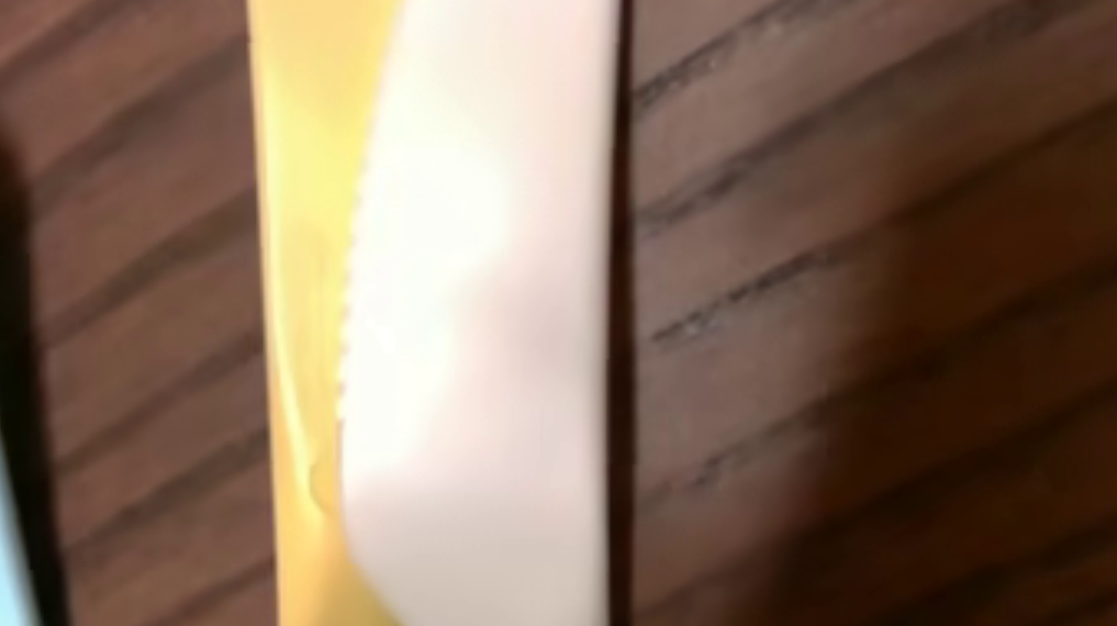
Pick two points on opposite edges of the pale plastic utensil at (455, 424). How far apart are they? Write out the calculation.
True span ≈ 2.3 cm
Edge pixels: (344, 424), (604, 425)
Span in pixels = √((604 − 344)² + (425 − 424)²) = 260 px
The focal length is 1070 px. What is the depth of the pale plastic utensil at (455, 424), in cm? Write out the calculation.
Depth = focal length × true span ÷ span in pixels = 1070 × 2.3 ÷ 260 = 9.5 cm
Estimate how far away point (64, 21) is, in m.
0.10
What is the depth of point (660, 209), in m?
0.09
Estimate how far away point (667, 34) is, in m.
0.09
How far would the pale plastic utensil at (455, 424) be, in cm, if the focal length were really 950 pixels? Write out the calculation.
Depth = focal length × true span ÷ span in pixels = 950 × 2.3 ÷ 260 = 8.4 cm
